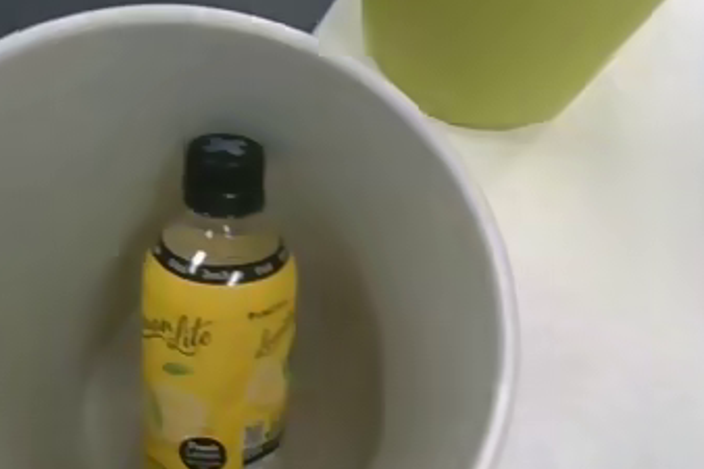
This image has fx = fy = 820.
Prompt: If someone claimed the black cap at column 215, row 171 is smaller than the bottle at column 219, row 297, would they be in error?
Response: no

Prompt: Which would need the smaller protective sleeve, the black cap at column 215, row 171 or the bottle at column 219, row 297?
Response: the black cap

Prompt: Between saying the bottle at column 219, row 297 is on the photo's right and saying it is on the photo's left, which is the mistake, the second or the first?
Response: the first

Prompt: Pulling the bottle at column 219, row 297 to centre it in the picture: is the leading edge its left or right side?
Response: right

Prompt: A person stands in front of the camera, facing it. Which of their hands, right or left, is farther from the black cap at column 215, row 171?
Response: left

